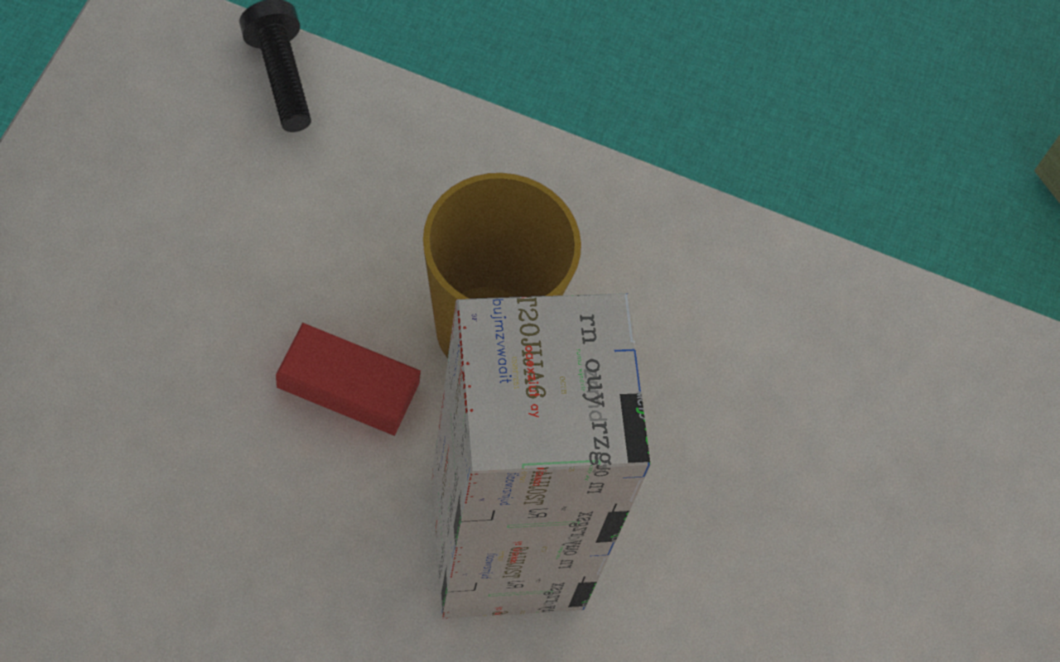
The estimated distance from the box at [536, 451] to the cup at [497, 244] is 221 mm.
To grasp the block at [348, 379], the gripper must open about 33 mm.
When the box at [536, 451] and the cup are compared by distance to the camera, the closer is the box.
